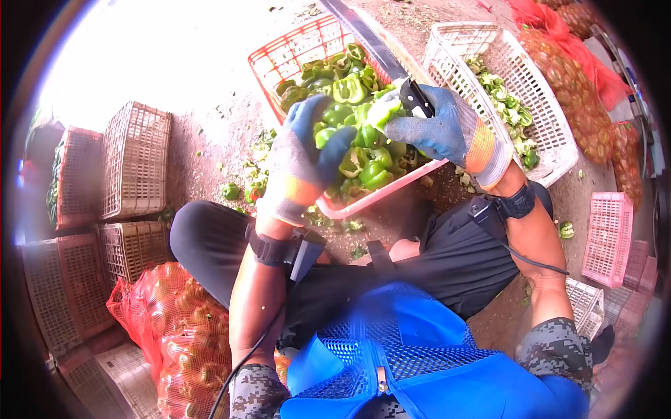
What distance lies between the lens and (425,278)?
0.335m

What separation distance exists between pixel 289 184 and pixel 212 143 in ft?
2.366

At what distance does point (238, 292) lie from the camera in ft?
0.880

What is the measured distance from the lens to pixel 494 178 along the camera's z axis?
0.615ft

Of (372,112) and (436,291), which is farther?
(436,291)

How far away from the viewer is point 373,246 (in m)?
0.453

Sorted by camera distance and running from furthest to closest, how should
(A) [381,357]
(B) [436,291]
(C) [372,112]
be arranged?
(B) [436,291] > (A) [381,357] > (C) [372,112]

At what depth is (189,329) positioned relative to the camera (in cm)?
48.8

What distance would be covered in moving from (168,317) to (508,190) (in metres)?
0.856

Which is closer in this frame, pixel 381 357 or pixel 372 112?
pixel 372 112

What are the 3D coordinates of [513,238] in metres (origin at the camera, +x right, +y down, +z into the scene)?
(0.249, 0.022, 0.241)

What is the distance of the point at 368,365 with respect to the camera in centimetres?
23.8

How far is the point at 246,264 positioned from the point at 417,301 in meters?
0.291

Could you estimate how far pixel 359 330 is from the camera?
1.098ft

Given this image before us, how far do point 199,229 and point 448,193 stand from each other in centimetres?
69.9

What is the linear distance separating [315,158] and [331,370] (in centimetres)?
28.5

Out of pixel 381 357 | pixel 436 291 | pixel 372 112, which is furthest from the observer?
pixel 436 291

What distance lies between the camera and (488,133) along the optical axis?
0.172 metres

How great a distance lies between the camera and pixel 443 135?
18.1 cm

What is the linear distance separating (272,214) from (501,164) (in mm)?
260

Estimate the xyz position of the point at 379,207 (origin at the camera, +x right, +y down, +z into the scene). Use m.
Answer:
(0.118, -0.053, 0.683)

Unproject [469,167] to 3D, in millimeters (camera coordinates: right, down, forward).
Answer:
(135, -60, 194)
